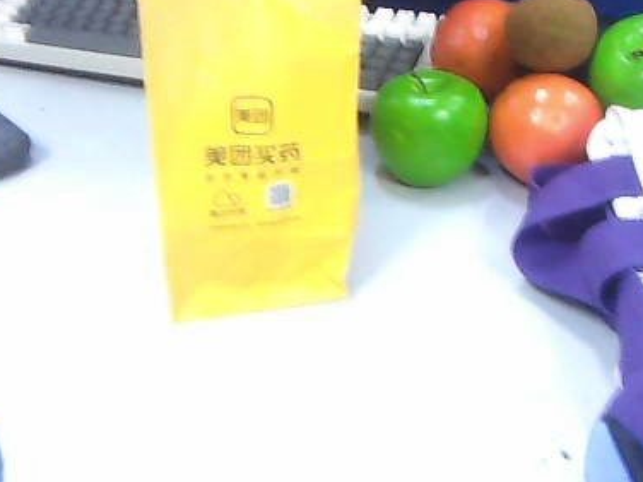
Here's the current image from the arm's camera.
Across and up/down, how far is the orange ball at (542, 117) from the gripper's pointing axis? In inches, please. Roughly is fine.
Move the gripper 4 in to the right and 7 in down.

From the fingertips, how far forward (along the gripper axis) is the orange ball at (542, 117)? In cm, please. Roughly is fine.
37 cm more.

